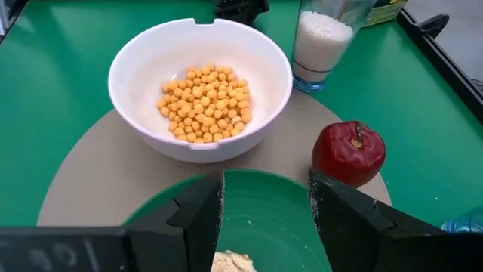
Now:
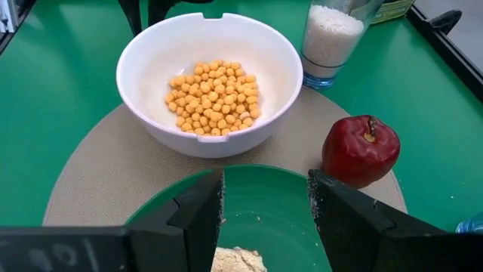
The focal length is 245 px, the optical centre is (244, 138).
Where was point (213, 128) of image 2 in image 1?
[206, 133]
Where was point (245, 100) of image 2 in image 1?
[237, 105]
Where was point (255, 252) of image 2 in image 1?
[245, 256]
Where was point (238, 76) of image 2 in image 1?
[230, 81]
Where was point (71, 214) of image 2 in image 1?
[64, 219]
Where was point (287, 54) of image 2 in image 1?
[278, 60]
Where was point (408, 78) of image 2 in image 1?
[397, 81]
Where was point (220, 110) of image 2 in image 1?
[212, 115]
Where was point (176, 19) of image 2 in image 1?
[169, 24]
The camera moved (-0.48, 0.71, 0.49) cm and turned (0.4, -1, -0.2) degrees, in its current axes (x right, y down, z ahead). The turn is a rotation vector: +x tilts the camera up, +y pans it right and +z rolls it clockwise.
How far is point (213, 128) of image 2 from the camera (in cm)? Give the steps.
Same point in image 1: (206, 133)
Lens distortion: small
Corrected for the turn = (206, 133) rotated by (-0.4, 1, 0.2) degrees = (210, 135)
Parallax in y = 135 - 128 = 7 px, too small to triangulate
Depth ≈ 28.3 cm
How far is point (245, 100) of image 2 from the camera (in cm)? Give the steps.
Same point in image 1: (237, 105)
Lens distortion: small
Corrected for the turn = (237, 105) rotated by (-0.4, 1, 0.2) degrees = (241, 107)
Parallax in y = 107 - 100 = 7 px, too small to triangulate
Depth ≈ 30.1 cm
